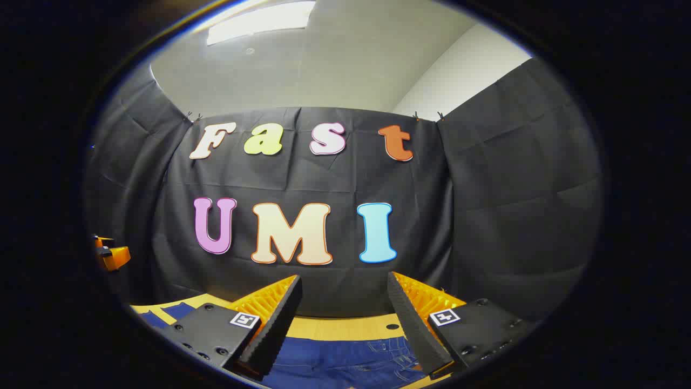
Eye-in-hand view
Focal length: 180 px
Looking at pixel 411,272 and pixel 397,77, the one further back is pixel 397,77.
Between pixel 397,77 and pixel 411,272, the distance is 213.9 centimetres.
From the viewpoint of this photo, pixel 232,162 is 78.1 centimetres away.
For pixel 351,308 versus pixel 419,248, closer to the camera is pixel 351,308.
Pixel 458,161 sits 82.8 centimetres from the camera.
